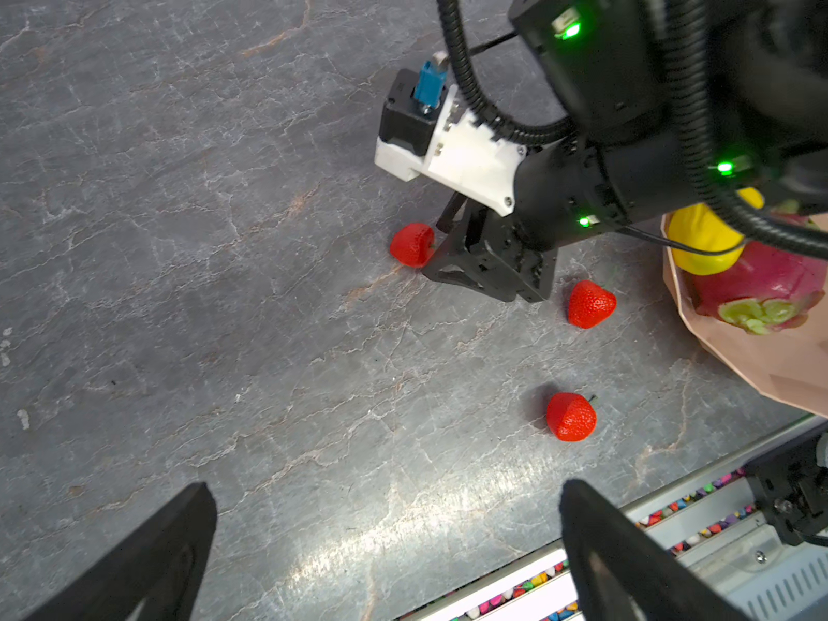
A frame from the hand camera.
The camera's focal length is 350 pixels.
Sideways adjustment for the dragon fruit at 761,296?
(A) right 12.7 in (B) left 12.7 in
(A)
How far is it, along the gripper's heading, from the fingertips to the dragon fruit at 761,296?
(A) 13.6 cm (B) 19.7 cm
(B)
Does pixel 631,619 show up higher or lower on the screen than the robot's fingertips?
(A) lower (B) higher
(A)
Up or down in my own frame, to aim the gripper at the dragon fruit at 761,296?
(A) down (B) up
(A)
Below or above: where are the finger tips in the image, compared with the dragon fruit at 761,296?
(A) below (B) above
(A)
